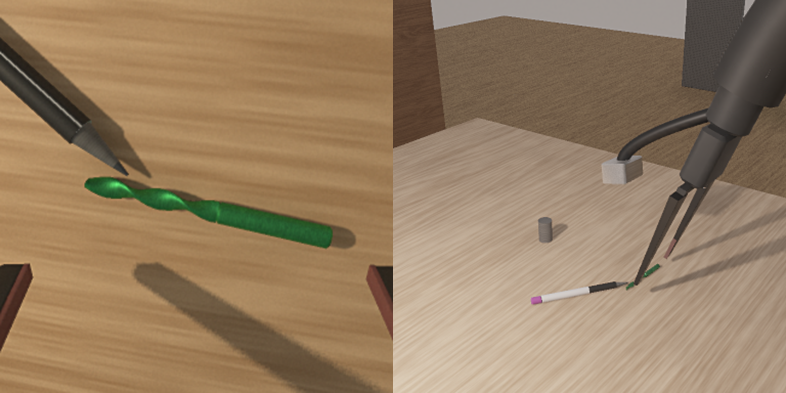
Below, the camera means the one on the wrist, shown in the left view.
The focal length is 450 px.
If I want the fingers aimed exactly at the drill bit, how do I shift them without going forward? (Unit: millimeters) right 5 mm, then up 7 mm
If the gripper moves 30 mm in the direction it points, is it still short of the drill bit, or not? no
